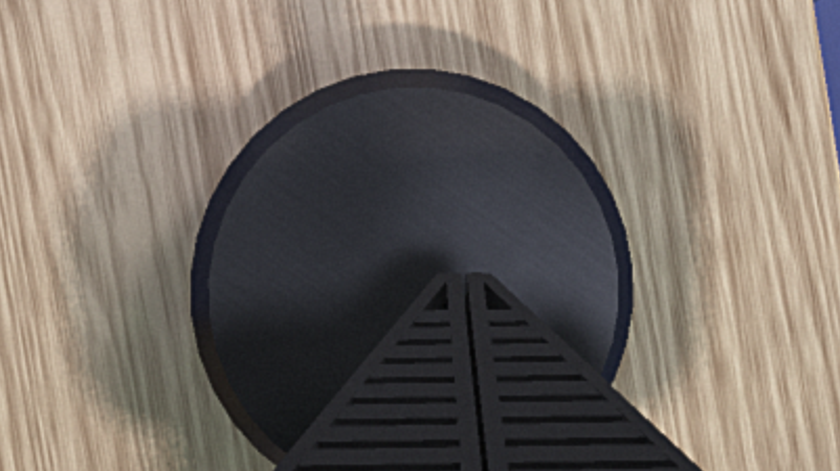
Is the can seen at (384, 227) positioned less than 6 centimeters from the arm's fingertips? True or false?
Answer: True.
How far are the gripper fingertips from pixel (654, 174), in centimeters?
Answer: Roughly 8.8 centimeters.
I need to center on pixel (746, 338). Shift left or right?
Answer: Right.
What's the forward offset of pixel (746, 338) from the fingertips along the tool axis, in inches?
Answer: Roughly 1.8 inches.
